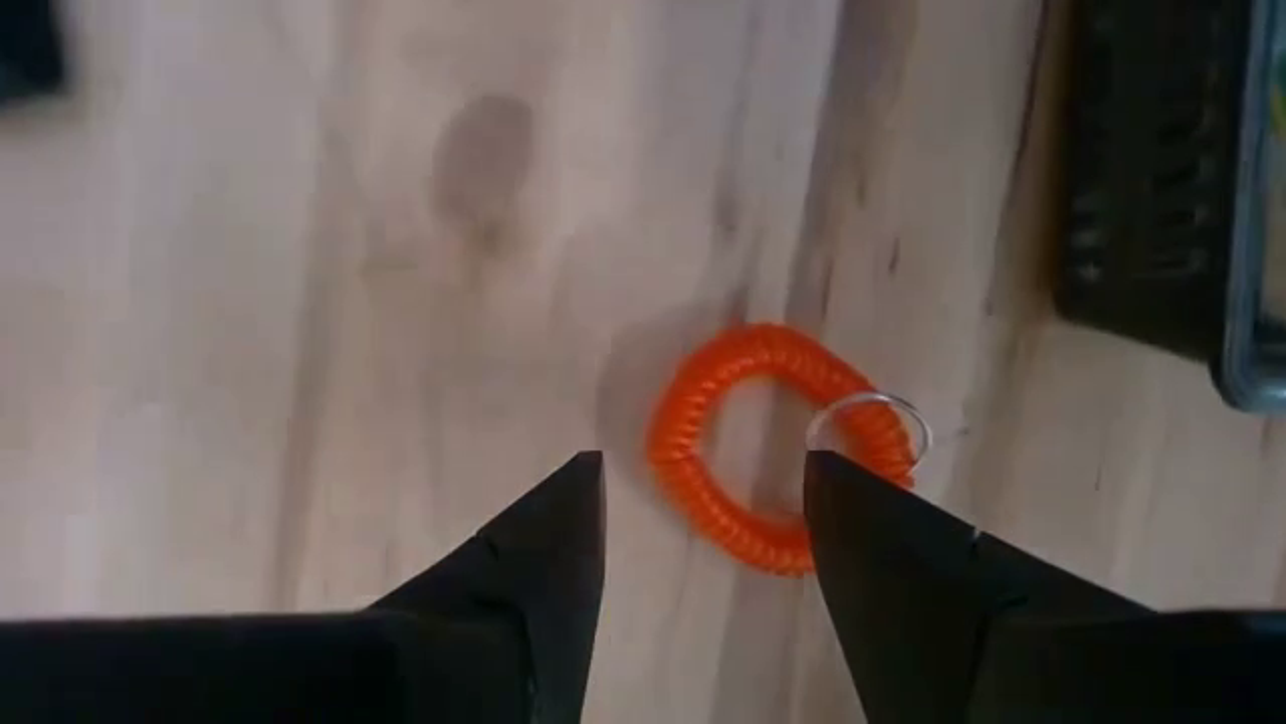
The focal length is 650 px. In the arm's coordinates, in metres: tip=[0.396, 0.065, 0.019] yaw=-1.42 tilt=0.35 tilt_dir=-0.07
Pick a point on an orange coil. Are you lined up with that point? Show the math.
Orange coil: at (752, 350)
Where the gripper would land: (699, 450)
Offset right in the image ≈ 0.010 m
Offset up in the image ≈ 0.020 m
Image right, in the arm's axes = (cos(yaw), sin(yaw)) = (cos(-1.42), sin(-1.42)) = (0.150, -0.989)
Image up, in the arm's axes = (-sin(yaw), cos(yaw)) = (0.989, 0.150)
Move = offset right × image right + offset up × image up = 0.010 × (0.150, -0.989) + 0.020 × (0.989, 0.150) = (0.021, -0.007) m
New position = tip + move = (0.396, 0.065) + (0.021, -0.007) = (0.417, 0.058) m
Length of the move = √(0.021² + (-0.007)²) = 0.022 m
Lined up (within 0.02 m)? 0.022 ≥ 0.02, so no
